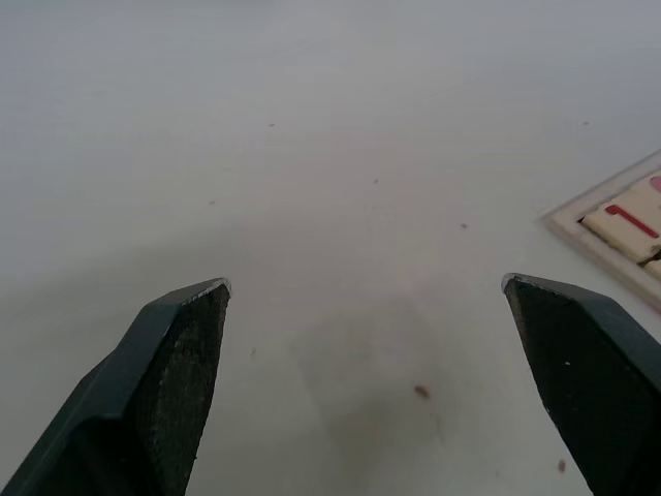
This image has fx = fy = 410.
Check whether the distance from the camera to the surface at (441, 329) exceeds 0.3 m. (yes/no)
no
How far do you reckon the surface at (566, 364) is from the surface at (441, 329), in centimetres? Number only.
5.4
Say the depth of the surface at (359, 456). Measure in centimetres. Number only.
10.4
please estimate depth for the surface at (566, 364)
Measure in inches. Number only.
3.0
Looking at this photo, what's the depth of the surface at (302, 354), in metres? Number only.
0.122
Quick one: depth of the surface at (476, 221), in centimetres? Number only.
16.4
